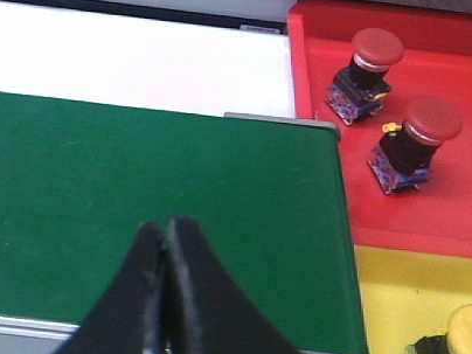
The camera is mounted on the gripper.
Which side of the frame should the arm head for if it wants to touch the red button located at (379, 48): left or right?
Right.

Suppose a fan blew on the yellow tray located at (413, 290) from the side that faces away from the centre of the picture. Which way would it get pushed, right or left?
Left.

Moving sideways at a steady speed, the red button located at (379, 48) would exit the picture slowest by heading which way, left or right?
Left.

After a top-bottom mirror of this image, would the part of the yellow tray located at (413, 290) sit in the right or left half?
Right.

